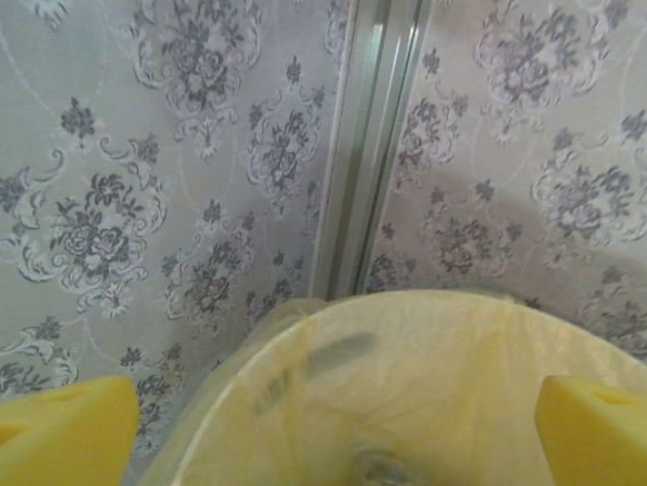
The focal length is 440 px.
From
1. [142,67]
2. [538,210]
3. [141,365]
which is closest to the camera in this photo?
[142,67]

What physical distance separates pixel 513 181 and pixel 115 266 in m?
0.227

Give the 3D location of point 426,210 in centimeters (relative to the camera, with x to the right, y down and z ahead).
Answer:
(7.4, -2.3, 31.4)

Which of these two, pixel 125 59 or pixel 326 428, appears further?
pixel 326 428

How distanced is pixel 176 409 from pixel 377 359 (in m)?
0.138

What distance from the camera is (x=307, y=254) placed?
34.0 centimetres

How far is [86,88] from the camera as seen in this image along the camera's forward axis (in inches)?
5.86

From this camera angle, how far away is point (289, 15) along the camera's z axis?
0.686 feet

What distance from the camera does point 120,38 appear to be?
150 millimetres

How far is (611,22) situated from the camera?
0.204m

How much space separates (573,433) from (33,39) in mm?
171

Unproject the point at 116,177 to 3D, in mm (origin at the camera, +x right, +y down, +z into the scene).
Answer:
(-83, -26, 174)

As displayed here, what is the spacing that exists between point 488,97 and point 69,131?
0.711ft

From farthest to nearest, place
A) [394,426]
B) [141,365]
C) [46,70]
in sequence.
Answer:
[394,426], [141,365], [46,70]

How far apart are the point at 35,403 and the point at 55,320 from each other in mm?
120

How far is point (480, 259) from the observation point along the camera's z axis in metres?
0.303

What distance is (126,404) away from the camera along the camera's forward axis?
90 mm

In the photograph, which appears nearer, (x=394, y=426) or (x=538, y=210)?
(x=538, y=210)

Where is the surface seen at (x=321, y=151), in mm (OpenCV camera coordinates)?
(-1, -60, 289)

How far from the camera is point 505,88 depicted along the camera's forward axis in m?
0.245

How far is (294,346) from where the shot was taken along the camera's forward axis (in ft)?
0.728

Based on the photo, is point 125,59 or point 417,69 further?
point 417,69

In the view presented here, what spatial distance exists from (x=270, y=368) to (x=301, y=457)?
0.259 ft
